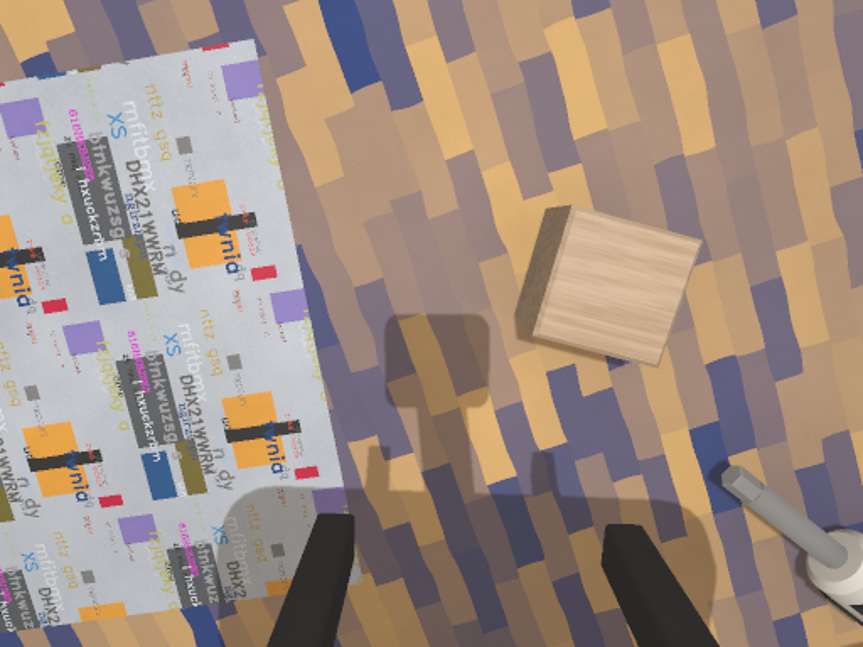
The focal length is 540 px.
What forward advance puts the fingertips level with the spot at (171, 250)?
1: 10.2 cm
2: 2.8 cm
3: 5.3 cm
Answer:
1
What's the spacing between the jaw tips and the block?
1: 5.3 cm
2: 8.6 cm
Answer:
2
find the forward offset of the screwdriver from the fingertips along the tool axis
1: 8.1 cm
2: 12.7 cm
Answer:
1
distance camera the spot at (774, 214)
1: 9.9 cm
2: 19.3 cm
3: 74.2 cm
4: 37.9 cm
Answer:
2
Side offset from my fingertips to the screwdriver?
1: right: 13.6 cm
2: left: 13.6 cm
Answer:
1
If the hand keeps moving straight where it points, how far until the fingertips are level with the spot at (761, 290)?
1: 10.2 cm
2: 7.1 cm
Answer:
1
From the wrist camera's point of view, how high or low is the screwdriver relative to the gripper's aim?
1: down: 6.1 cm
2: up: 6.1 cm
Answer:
1
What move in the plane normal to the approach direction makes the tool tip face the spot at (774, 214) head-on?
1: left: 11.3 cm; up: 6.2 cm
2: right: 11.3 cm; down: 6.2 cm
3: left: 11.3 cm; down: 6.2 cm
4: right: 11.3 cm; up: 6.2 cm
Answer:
4
